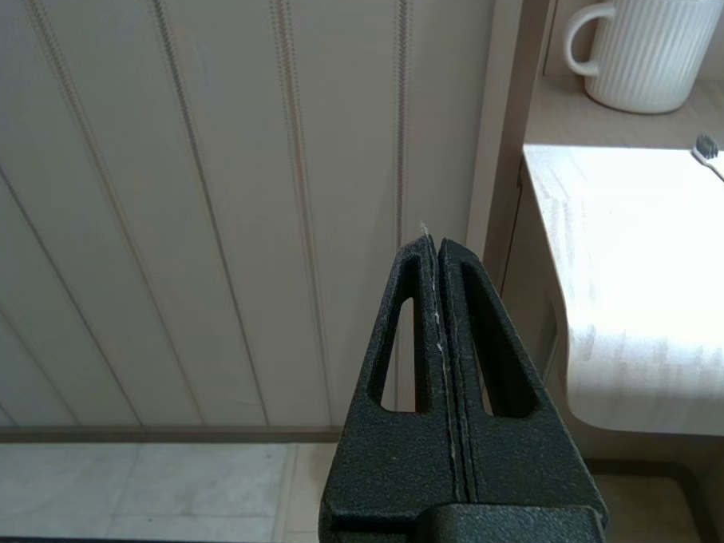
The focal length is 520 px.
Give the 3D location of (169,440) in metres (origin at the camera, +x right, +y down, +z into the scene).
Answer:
(-0.375, 0.331, 1.031)

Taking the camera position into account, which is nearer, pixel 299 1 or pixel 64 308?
pixel 299 1

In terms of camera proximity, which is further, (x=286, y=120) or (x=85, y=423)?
(x=85, y=423)

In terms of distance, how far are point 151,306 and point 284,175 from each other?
320mm

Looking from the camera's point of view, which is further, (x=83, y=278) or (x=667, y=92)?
(x=83, y=278)

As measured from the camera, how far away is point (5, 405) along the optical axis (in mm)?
991

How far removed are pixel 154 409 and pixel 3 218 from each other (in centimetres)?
44.1

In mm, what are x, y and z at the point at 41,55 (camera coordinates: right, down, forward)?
(-317, -214, 526)

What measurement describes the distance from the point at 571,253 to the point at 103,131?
504mm

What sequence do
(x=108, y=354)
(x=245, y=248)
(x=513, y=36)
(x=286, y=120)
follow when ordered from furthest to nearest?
(x=108, y=354)
(x=245, y=248)
(x=286, y=120)
(x=513, y=36)

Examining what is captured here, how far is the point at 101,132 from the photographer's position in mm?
580

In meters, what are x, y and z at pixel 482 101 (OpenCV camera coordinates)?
(0.125, -0.176, 0.525)

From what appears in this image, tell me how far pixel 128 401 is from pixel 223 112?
0.635 metres

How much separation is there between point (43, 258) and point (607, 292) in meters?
0.709

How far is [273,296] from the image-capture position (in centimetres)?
74.1

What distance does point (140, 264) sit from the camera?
0.716 m

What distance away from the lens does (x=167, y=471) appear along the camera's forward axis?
99.3 centimetres

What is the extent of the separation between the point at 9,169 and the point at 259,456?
2.091ft

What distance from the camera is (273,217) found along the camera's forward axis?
645mm

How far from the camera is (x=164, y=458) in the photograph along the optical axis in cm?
101.1

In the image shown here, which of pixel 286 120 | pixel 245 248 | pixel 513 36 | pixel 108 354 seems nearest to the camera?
pixel 513 36

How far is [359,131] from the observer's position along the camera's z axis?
1.832 ft

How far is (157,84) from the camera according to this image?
53.8 centimetres
